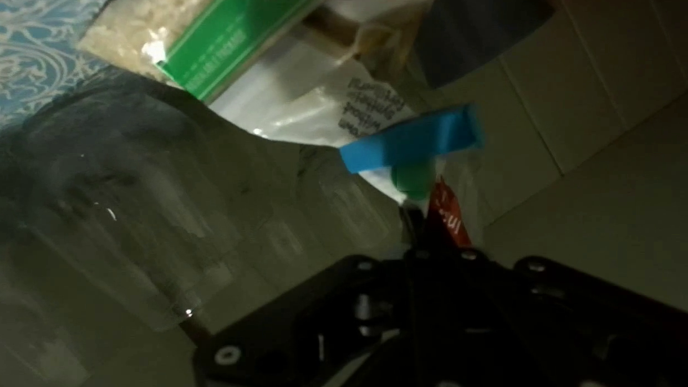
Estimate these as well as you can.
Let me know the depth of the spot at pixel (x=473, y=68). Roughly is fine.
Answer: 28 cm
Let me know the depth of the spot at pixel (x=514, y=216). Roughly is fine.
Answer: 42 cm
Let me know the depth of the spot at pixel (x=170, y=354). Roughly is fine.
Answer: 39 cm
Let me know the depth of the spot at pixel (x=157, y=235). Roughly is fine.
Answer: 21 cm
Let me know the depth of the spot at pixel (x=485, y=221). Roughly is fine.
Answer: 43 cm
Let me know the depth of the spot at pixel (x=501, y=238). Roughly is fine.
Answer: 41 cm
